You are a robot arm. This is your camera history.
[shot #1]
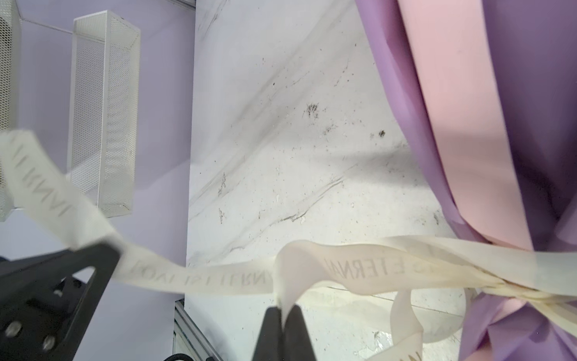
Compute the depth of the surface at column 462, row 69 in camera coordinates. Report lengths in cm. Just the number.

10.0

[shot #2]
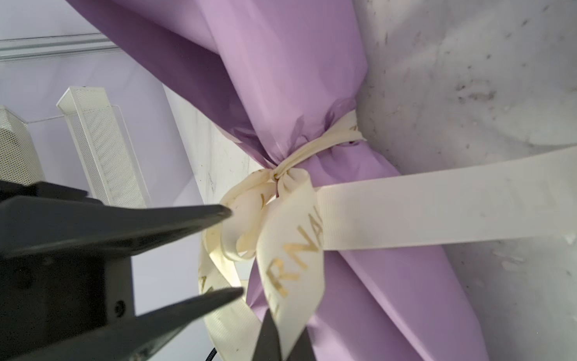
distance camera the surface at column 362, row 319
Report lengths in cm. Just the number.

10.9

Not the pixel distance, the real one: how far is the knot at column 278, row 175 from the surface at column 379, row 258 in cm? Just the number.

5.9

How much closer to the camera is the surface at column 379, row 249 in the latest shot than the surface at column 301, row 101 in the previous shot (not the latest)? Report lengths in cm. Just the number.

22.3

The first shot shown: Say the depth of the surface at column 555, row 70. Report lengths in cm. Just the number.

10.0

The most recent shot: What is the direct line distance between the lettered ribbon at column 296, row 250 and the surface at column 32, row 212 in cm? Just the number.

9.9

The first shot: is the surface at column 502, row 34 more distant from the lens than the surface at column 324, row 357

No

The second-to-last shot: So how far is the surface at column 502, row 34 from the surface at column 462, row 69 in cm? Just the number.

1.8

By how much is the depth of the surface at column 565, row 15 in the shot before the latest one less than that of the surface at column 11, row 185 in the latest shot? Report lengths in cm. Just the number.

2.2

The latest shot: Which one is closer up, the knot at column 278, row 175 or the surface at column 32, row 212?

surface at column 32, row 212

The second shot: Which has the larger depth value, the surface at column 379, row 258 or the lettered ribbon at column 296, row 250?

surface at column 379, row 258

